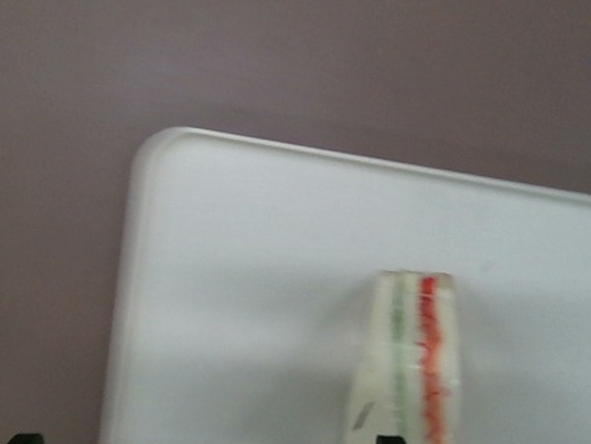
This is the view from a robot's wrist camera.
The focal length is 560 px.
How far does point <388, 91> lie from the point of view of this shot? approximately 0.376m
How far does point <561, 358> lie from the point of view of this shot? approximately 0.388m
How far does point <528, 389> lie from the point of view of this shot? approximately 0.390m
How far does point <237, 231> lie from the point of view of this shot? approximately 0.381m
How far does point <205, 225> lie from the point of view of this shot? approximately 0.380m
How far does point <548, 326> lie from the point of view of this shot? approximately 0.386m
